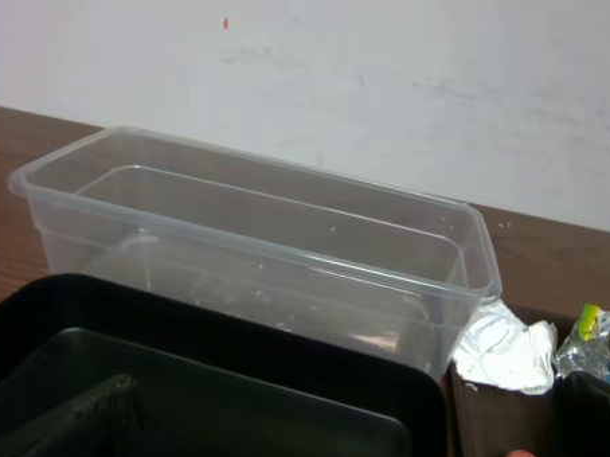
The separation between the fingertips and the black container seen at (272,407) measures 0.201 m.
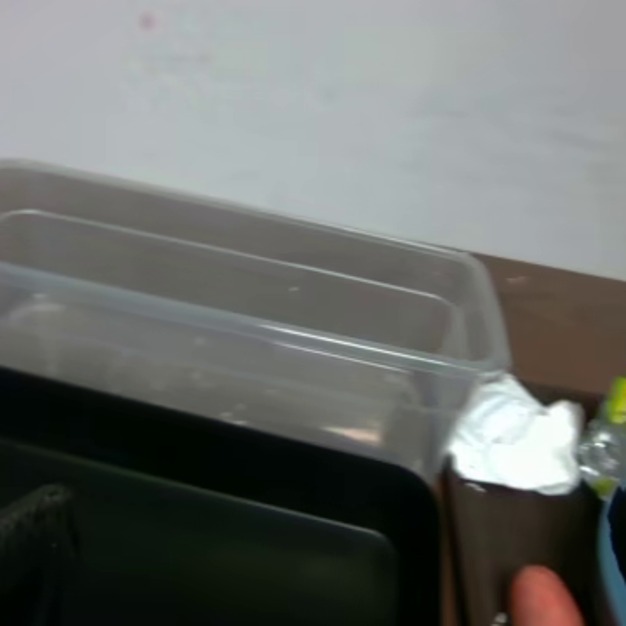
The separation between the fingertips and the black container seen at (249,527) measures 0.200 m.
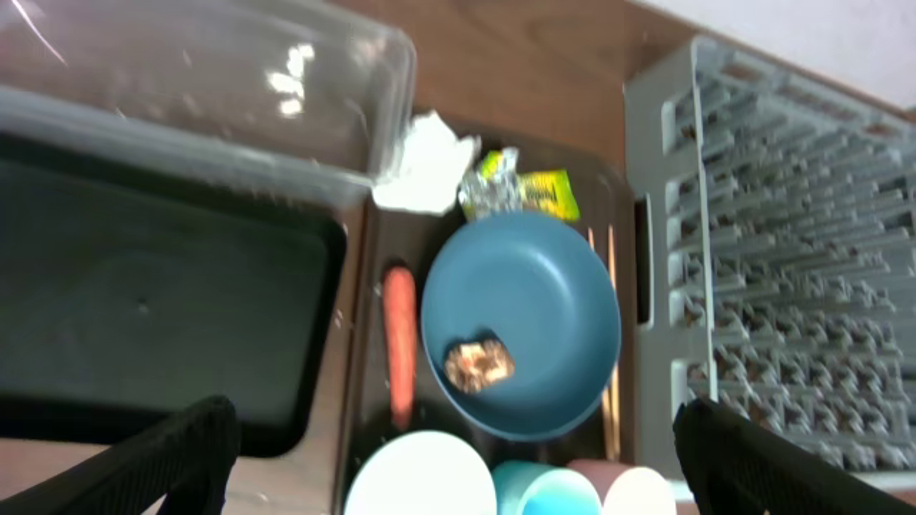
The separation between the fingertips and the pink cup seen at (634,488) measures 0.355 m.
